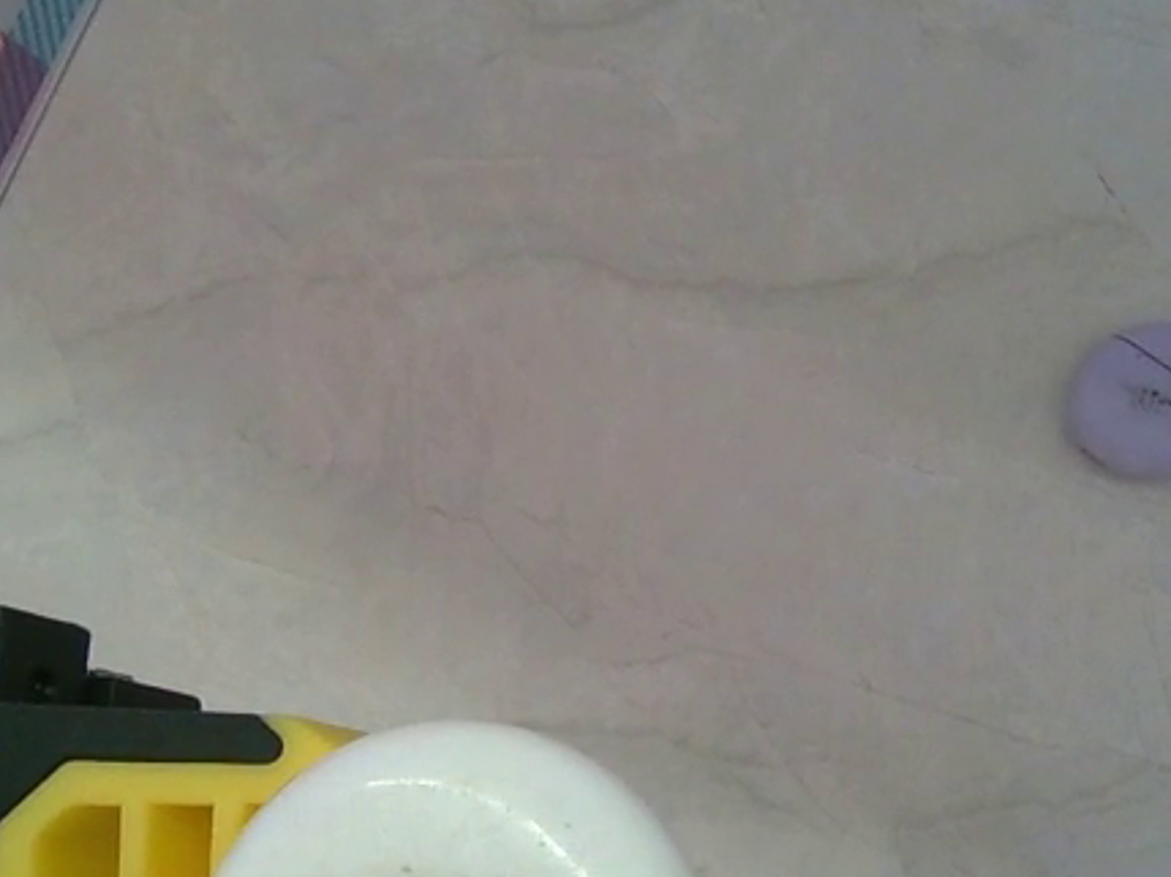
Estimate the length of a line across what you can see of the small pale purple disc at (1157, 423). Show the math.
Actual size ≈ 5.0 cm
Endpoints: (1157, 322), (1157, 480)
Size in pixels = 480 − 322 = 158 px
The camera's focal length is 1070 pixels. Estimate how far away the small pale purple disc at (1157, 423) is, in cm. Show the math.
Depth = focal length × actual size / size in pixels = 1070 × 5.0 / 158 = 33.9 cm
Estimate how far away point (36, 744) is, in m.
0.12
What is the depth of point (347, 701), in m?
0.47
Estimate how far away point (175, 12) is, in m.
0.57
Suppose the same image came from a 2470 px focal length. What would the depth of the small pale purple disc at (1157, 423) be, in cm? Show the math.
Depth = focal length × actual size / size in pixels = 2470 × 5.0 / 158 = 78.2 cm
